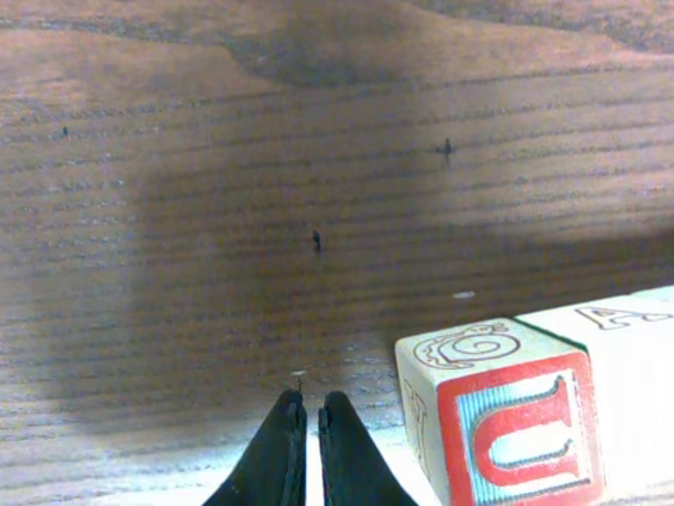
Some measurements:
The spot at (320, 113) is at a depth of 10.7 centimeters.
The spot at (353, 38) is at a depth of 10.7 centimeters.
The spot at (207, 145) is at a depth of 10.4 centimeters.
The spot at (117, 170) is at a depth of 10.2 centimeters.
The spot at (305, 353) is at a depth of 10.9 centimeters.
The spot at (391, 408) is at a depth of 11.3 centimeters.
